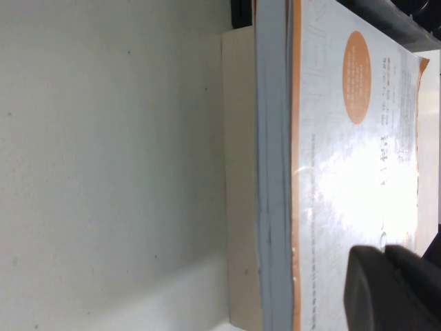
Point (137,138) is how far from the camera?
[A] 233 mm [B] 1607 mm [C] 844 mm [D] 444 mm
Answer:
A
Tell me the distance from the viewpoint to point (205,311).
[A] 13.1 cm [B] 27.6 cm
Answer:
B
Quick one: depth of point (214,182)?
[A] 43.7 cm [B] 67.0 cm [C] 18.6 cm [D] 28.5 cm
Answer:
D
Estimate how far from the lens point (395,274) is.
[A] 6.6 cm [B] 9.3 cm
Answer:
B
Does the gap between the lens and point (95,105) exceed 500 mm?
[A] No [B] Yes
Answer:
A
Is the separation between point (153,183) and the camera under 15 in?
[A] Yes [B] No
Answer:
A
